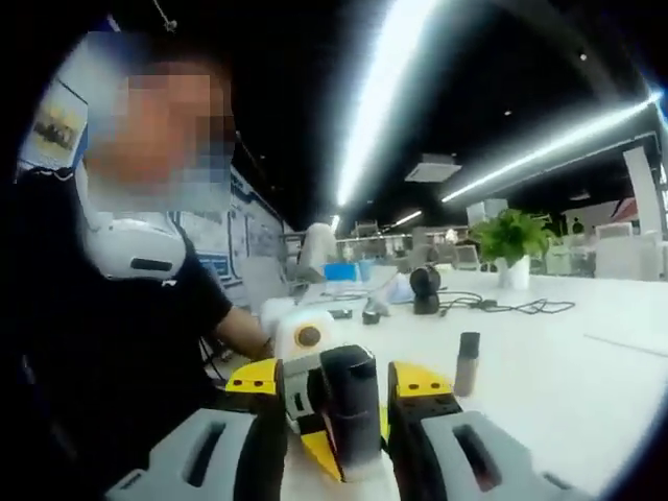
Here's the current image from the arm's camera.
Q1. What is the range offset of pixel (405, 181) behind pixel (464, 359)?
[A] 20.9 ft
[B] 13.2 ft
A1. [B]

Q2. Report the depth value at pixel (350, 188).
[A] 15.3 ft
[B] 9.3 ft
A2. [A]

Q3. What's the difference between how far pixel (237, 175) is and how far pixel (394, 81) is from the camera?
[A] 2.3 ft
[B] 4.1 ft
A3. [B]

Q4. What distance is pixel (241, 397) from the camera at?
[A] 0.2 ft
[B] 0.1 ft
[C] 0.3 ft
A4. [A]

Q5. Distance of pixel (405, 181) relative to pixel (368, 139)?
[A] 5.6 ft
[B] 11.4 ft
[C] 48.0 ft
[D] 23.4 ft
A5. [A]

